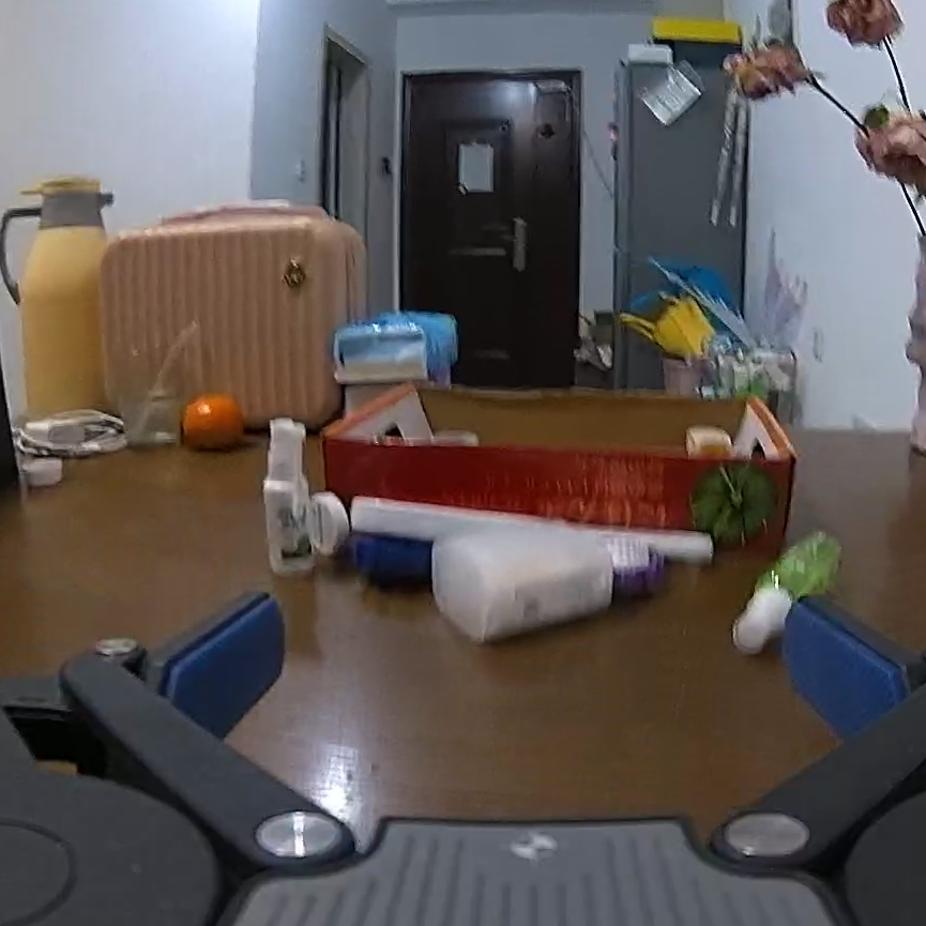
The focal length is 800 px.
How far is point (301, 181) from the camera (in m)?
3.405
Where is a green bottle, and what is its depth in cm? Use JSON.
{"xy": [798, 574], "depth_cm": 41.7}
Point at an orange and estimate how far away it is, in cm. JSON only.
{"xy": [211, 419], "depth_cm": 75.1}
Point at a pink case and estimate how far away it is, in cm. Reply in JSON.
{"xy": [236, 317], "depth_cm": 80.3}
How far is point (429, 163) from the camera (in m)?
4.897
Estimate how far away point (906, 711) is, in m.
0.074
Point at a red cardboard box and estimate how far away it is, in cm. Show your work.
Location: (557, 483)
Edges: (332, 424), (793, 478)
Size in the image = sqrt((793 - 332)^2 + (478 - 424)^2) = 464 px
Real size ≈ 32.9 cm
Distance from the camera = focal length * real size / size in the image = 800 * 32.9 / 464 = 56.7 cm
